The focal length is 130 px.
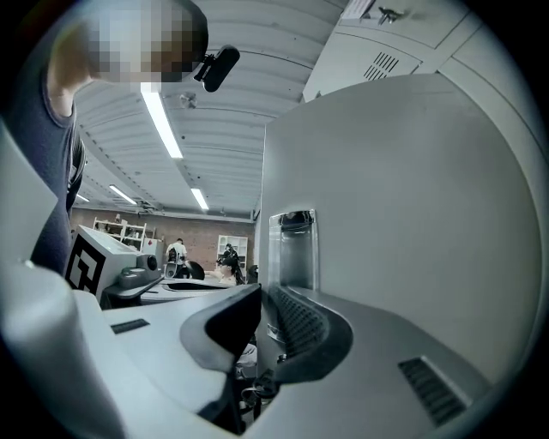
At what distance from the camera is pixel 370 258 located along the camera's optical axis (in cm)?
7.6

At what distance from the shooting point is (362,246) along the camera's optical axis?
0.264ft

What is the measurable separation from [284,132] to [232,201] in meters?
3.993

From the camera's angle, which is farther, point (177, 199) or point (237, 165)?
point (177, 199)

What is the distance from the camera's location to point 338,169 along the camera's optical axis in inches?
3.93

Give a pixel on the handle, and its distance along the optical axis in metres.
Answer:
(292,249), 0.106 metres

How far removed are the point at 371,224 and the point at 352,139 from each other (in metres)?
0.080

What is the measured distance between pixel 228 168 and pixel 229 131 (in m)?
0.881

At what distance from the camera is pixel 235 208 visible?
4.432 meters

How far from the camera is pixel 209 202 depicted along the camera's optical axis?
3.904 metres

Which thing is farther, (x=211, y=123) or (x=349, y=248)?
(x=211, y=123)

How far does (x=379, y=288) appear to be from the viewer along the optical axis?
0.224 feet

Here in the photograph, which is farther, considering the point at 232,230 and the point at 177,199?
the point at 232,230

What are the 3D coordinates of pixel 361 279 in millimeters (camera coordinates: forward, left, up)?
(77, -63, -40)

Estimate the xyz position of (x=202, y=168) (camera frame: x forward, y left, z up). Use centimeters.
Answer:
(234.0, 142.5, 108.4)

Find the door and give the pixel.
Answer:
[403,214]

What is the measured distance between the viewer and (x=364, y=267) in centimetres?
7.7

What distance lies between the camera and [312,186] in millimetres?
107

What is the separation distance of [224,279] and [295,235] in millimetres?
1871
